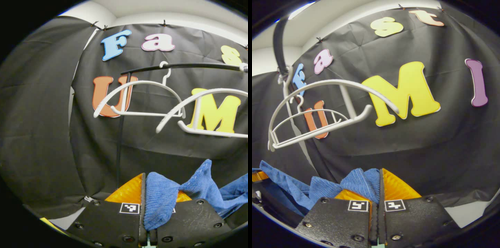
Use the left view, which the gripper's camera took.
- Depth check: is the spot at pixel <62, 135> in front of the black rail at <204, 66> from the camera's point of view?
A: Yes B: No
- B: No
- For this image, determine the depth of the spot at pixel <103, 114>.
A: 134.4 centimeters B: 65.8 centimeters
- B: 65.8 centimeters
- please estimate depth for the spot at pixel <202, 160>
A: 31.2 centimeters B: 19.4 centimeters C: 50.0 centimeters
- C: 50.0 centimeters
- How far into the scene is the spot at pixel <222, 179>, counting from the camera?
A: 195.1 centimeters B: 93.5 centimeters C: 44.8 centimeters D: 21.4 centimeters
- C: 44.8 centimeters
- Camera distance of the spot at pixel <176, 156>?
A: 55.8 centimeters B: 94.8 centimeters
- A: 55.8 centimeters
- Find the depth of the spot at pixel <142, 149>.
A: 35.1 centimeters B: 62.8 centimeters
- B: 62.8 centimeters
